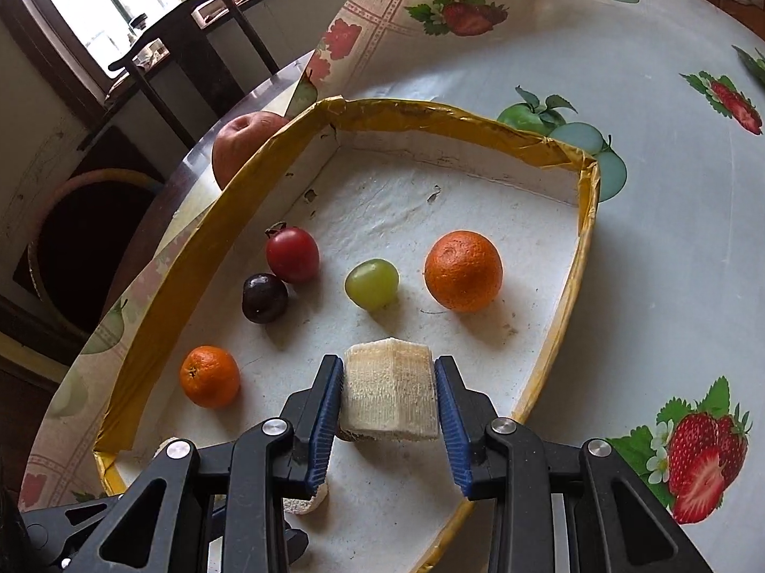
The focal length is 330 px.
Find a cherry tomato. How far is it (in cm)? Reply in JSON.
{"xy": [290, 251], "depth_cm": 17.3}
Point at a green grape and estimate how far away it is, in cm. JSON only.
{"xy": [372, 282], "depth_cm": 15.5}
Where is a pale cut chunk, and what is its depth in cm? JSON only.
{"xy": [387, 393], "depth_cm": 10.2}
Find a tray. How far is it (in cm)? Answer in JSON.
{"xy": [376, 178], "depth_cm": 20.9}
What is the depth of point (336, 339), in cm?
16.8
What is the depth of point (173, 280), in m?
0.168
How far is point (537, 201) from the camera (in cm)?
16.7
